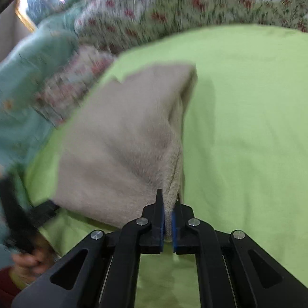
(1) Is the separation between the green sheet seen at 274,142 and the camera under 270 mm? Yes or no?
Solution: Yes
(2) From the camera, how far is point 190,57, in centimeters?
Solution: It's 28.3 cm away.
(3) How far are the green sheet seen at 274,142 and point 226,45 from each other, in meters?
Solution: approx 0.276 m
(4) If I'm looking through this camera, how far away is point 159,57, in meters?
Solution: 0.356 m, roughly.
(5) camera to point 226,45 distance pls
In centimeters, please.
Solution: 24.4 cm or so.
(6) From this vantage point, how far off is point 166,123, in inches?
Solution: Its depth is about 5.6 in.
